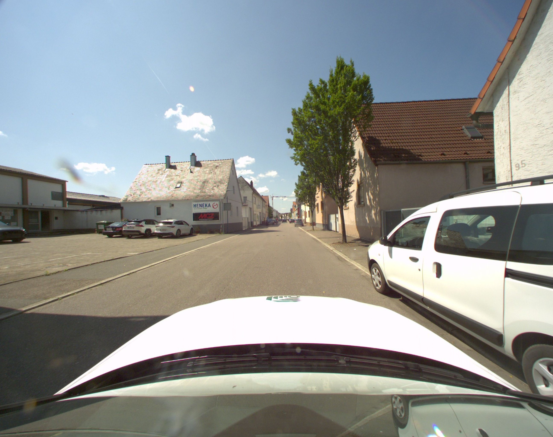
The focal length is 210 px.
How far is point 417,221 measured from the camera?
321cm

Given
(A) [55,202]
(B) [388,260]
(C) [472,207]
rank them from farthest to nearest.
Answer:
(A) [55,202] → (B) [388,260] → (C) [472,207]

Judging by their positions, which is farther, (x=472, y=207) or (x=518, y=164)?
(x=518, y=164)

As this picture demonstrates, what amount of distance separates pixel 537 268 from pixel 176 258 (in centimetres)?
985

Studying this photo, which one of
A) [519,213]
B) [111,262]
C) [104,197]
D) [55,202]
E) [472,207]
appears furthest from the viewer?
[104,197]

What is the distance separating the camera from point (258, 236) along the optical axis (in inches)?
733

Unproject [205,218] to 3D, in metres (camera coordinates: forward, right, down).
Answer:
(22.75, -8.24, 0.13)

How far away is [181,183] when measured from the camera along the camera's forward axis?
24.7 metres

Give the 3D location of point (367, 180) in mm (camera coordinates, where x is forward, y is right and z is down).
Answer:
(12061, 5077, -2114)

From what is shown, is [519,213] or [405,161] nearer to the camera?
[519,213]

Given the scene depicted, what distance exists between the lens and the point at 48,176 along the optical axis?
79.9 feet

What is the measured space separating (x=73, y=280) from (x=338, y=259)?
26.1 feet

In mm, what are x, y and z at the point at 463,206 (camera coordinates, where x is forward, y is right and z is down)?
(2310, 2041, -114)

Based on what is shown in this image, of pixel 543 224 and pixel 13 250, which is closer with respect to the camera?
pixel 543 224

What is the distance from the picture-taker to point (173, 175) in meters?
26.1

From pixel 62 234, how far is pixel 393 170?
31.1 m

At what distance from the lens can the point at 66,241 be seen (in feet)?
51.0

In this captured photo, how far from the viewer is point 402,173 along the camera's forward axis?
10.7m

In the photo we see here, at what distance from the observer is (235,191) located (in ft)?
90.5

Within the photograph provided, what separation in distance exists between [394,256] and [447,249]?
1.00 m

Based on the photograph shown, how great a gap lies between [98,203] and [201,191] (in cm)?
1956

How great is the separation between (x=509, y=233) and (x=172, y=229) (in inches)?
772

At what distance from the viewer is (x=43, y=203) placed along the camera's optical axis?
72.6 ft
